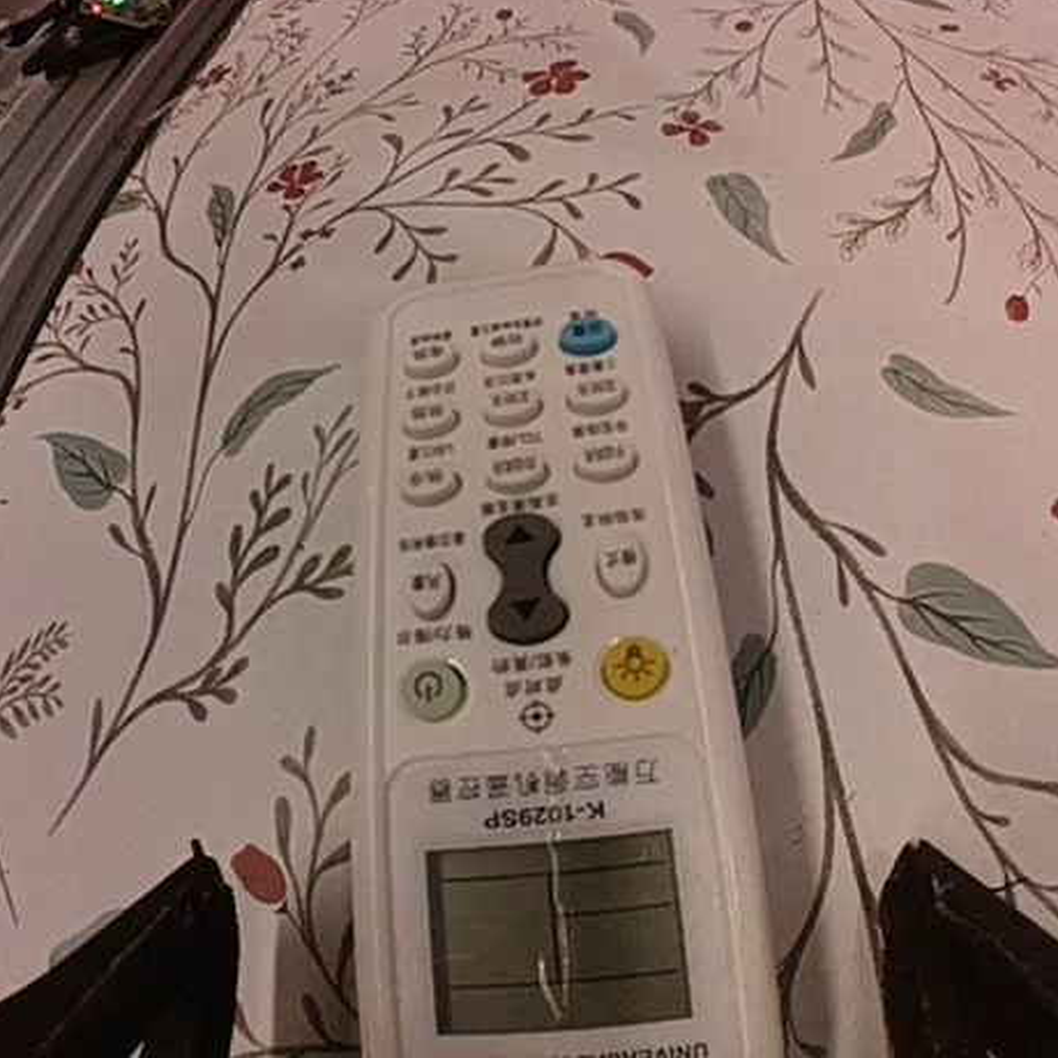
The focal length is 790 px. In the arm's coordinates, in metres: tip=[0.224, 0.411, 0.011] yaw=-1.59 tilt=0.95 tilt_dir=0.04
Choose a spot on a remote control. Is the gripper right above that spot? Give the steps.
Remote control: at (561, 879)
Spot straight below the gripper: (557, 901)
Error right in the picture ≈ 0.002 m
Error up in the picture ≈ 0.003 m
Picture right, in the arm's axes = (cos(yaw), sin(yaw)) = (cos(-1.59), sin(-1.59)) = (-0.019, -1.000)
Picture up, in the arm's axes = (-sin(yaw), cos(yaw)) = (1.000, -0.019)
Move = error right × picture right + error up × picture up = 0.002 × (-0.019, -1.000) + 0.003 × (1.000, -0.019) = (0.003, -0.002) m
New position = tip + move = (0.224, 0.411) + (0.003, -0.002) = (0.227, 0.409) m
Distance to move = √(0.003² + (-0.002)²) = 0.004 m
Lined up (within 0.02 m)? 0.004 < 0.02, so yes
